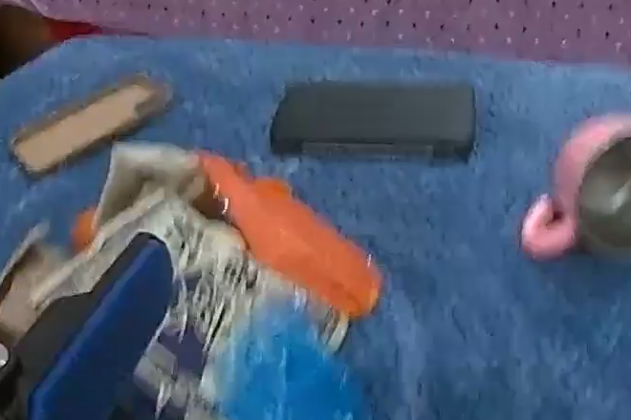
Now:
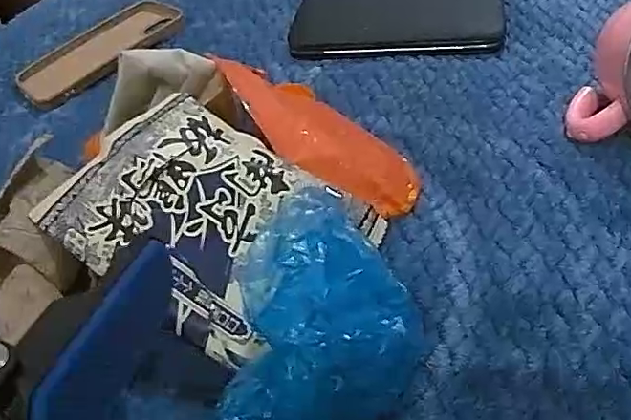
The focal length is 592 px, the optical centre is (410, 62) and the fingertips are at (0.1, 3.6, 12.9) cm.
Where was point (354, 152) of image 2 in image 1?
[323, 251]
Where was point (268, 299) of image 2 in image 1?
[237, 387]
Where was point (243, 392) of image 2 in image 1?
out of view
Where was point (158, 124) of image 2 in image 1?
[145, 221]
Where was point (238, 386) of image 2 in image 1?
out of view
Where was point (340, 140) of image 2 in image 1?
[312, 239]
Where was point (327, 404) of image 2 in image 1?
out of view
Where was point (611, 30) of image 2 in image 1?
[572, 145]
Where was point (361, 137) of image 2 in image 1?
[332, 237]
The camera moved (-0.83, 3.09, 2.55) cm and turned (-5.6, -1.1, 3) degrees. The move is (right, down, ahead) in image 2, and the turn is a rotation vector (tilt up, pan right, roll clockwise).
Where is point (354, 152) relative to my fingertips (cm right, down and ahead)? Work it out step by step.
Match in image 1: (323, 251)
Lens distortion: too large to triangulate
Estimated depth ≈ 29.0 cm
Right of the camera = (x − centre x) × depth ÷ focal length = (354 − 410) × 29.0 ÷ 592 = -2.7 cm
Down from the camera = (y − centre y) × depth ÷ focal length = (152 − 62) × 29.0 ÷ 592 = 4.4 cm
From the fingertips = (right, down, depth) − fingertips = (-2.7, 4.4, 29.0) − (0.1, 3.6, 12.9) = (-2.8, 0.8, 16.1) cm
Between the fingers? no
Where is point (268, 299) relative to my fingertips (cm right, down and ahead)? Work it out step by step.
Match in image 1: (237, 387)
Lens distortion: too large to triangulate
Estimated depth ≈ 17.0 cm
Right of the camera ≈ -4.4 cm
Down from the camera ≈ 7.4 cm
From the fingertips = (right, down, depth) − fingertips = (-4.4, 7.4, 17.0) − (0.1, 3.6, 12.9) = (-4.5, 3.8, 4.1) cm
Between the fingers? no
